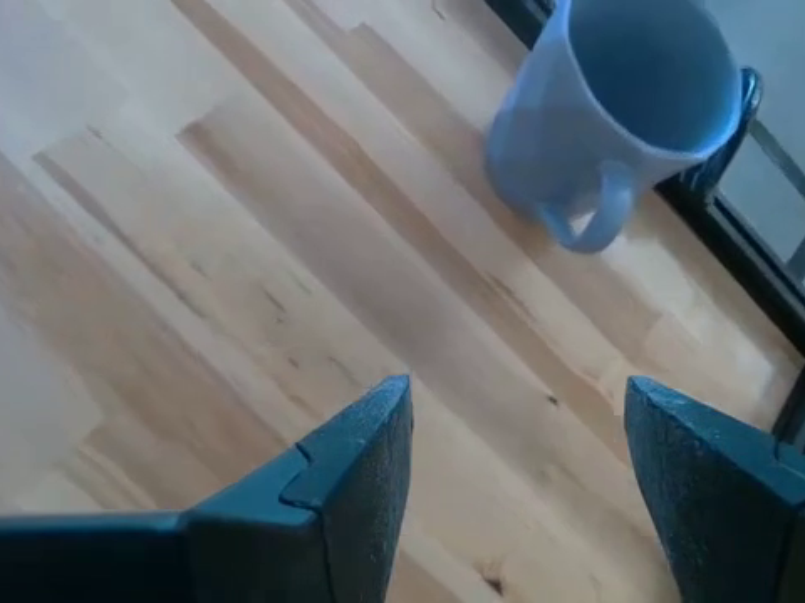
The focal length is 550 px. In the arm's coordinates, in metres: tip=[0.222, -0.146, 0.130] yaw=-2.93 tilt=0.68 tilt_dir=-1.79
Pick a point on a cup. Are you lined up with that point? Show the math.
Cup: at (587, 106)
Spot straight below the gripper: (392, 421)
Offset right in the image ≈ 0.049 m
Offset up in the image ≈ 0.110 m
Image right, in the arm's axes = (cos(yaw), sin(yaw)) = (cos(-2.93), sin(-2.93)) = (-0.978, -0.210)
Image up, in the arm's axes = (-sin(yaw), cos(yaw)) = (0.210, -0.978)
Move = offset right · image right + offset up · image up = 0.049 · (-0.978, -0.210) + 0.110 · (0.210, -0.978) = (-0.025, -0.118) m
Target = tip + move = (0.222, -0.146) + (-0.025, -0.118) = (0.197, -0.264) m
Distance to move = √((-0.025)² + (-0.118)²) = 0.121 m
Lined up (within 0.02 m)? 0.121 ≥ 0.02, so no
